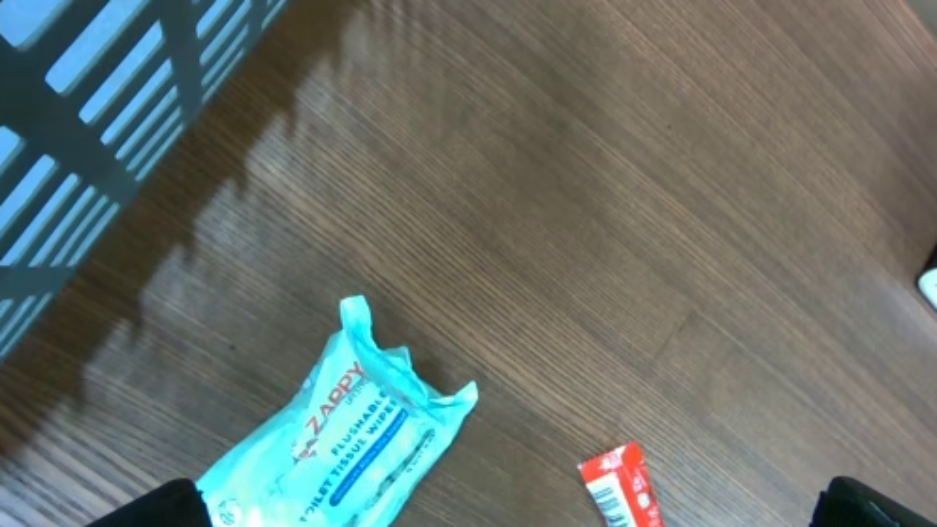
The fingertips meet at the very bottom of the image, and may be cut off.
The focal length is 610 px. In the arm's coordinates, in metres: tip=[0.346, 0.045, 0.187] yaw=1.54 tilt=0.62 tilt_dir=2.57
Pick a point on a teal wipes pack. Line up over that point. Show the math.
Teal wipes pack: pixel (307, 492)
Where the gripper would land: (370, 400)
Gap right in the picture ~ -0.024 m
Gap up in the picture ~ -0.037 m
Picture right, in the arm's axes = (cos(yaw), sin(yaw)) = (cos(1.54), sin(1.54)) = (0.031, 1.000)
Picture up, in the arm's axes = (-sin(yaw), cos(yaw)) = (-1.000, 0.031)
Move = gap right * picture right + gap up * picture up = -0.024 * (0.031, 1.000) + (-0.037) * (-1.000, 0.031) = (0.036, -0.025) m
New position = tip + move = (0.346, 0.045) + (0.036, -0.025) = (0.382, 0.020) m
Distance to move = sqrt(0.036**2 + (-0.025)**2) = 0.044 m
Lined up before moving (within 0.02 m)? 0.044 >= 0.02, so no
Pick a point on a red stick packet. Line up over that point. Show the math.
Red stick packet: pixel (616, 471)
Where the gripper would land: (370, 400)
Gap right in the picture ~ 0.133 m
Gap up in the picture ~ -0.044 m
Picture right, in the arm's axes = (cos(yaw), sin(yaw)) = (cos(1.54), sin(1.54)) = (0.031, 1.000)
Picture up, in the arm's axes = (-sin(yaw), cos(yaw)) = (-1.000, 0.031)
Move = gap right * picture right + gap up * picture up = 0.133 * (0.031, 1.000) + (-0.044) * (-1.000, 0.031) = (0.048, 0.132) m
New position = tip + move = (0.346, 0.045) + (0.048, 0.132) = (0.394, 0.177) m
Distance to move = sqrt(0.048**2 + 0.132**2) = 0.140 m
Lined up before moving (within 0.02 m)? 0.140 >= 0.02, so no
